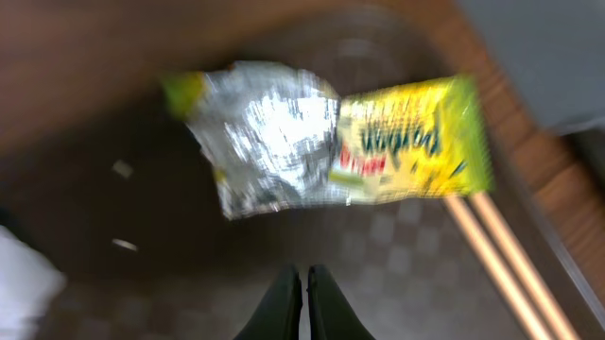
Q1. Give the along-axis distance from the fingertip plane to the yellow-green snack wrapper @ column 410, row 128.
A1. Approximately 7.7 centimeters

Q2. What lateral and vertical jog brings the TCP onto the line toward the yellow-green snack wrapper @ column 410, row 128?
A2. Right: 5.4 centimeters, up: 2.3 centimeters

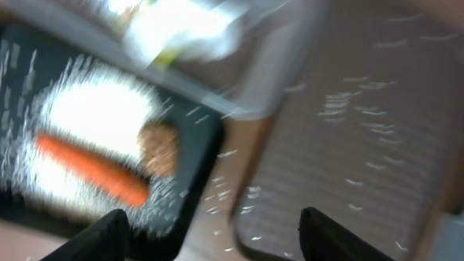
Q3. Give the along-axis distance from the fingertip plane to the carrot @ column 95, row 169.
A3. Approximately 17.0 centimeters

